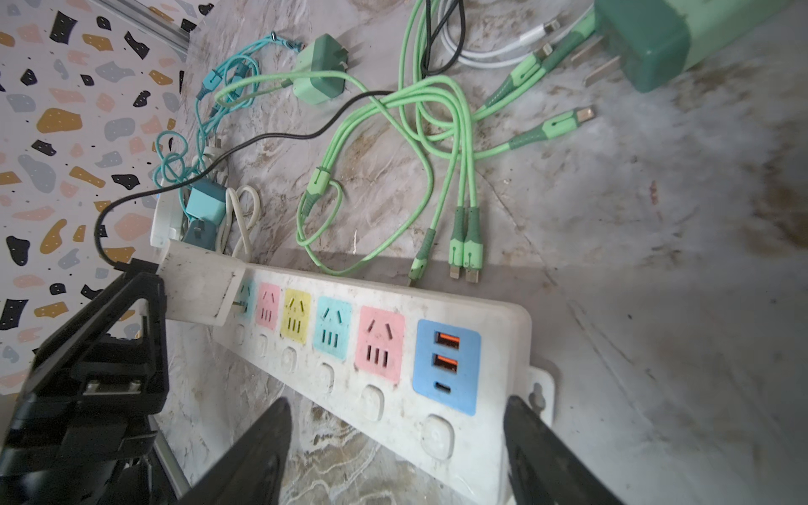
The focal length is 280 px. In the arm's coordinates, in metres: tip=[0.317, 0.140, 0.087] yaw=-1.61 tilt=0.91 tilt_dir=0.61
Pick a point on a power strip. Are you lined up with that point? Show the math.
Power strip: pixel (408, 360)
Where the gripper would land if lowered vertically: (451, 390)
Error right in the picture ≈ -0.023 m
Error up in the picture ≈ 0.010 m
Picture right, in the arm's axes = (cos(yaw), sin(yaw)) = (cos(-1.61), sin(-1.61)) = (-0.039, -0.999)
Picture up, in the arm's axes = (-sin(yaw), cos(yaw)) = (0.999, -0.039)
Move = error right × picture right + error up × picture up = -0.023 × (-0.039, -0.999) + 0.010 × (0.999, -0.039) = (0.011, 0.023) m
Goal = tip + move = (0.317, 0.140) + (0.011, 0.023) = (0.328, 0.163) m
Distance to move = √(0.011² + 0.023²) = 0.025 m
Lined up (within 0.02 m)? 0.025 ≥ 0.02, so no
